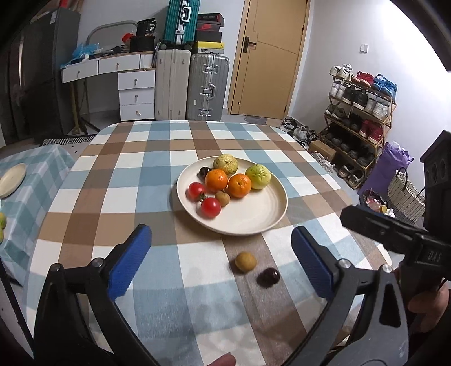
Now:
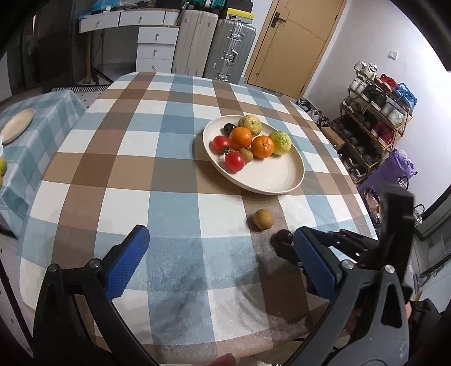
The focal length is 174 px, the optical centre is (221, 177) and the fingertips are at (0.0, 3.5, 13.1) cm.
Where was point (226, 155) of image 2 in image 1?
[202, 202]
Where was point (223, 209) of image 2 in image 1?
[204, 257]
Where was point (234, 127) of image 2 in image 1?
[209, 171]
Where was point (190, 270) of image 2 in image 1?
[176, 318]
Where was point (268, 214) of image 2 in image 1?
[249, 256]
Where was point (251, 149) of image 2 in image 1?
[228, 190]
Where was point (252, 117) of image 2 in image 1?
[225, 156]
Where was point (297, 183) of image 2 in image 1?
[281, 214]
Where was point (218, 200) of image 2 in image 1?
[198, 248]
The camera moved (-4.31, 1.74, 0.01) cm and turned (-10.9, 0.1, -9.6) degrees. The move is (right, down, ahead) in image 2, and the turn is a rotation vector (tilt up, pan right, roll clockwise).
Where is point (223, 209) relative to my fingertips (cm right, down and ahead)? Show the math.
Same point in image 1: (204, 257)
Lens distortion: too large to triangulate
Depth by eye ≈ 24.6 cm
Right of the camera = (x − centre x) × depth / focal length = (223 − 221) × 24.6 / 174 = 0.3 cm
Down from the camera = (y − centre y) × depth / focal length = (209 − 177) × 24.6 / 174 = 4.5 cm
From the fingertips = (right, down, depth) − fingertips = (0.3, 4.5, 24.6) − (0.0, 3.5, 13.1) = (0.3, 1.0, 11.5) cm
Between the fingers? no
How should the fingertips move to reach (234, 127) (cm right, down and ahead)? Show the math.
Same point in image 1: (209, 171)
Lens distortion: small
With the camera's turn undone = (209, 171) rotated by (10.9, -0.1, 9.6) degrees = (212, 135)
Shift in x = 212 − 234 = -22 px
Pixels from centre = 212 − 221 = -9 px
Depth = (focal length × move right − pixels from centre × move ahead) / shift = (174 × (-4.31) − (-9) × 0.01) / (-22) = (-749.94 − (-0.09)) / (-22) = -749.85 / (-22) = 34.1 cm
Right of the camera ≈ 2.7 cm
Down from the camera ≈ -9.9 cm
From the fingertips = (right, down, depth) − fingertips = (2.7, -9.9, 34.1) − (0.0, 3.5, 13.1) = (2.7, -13.4, 21.0) cm
Between the fingers? no
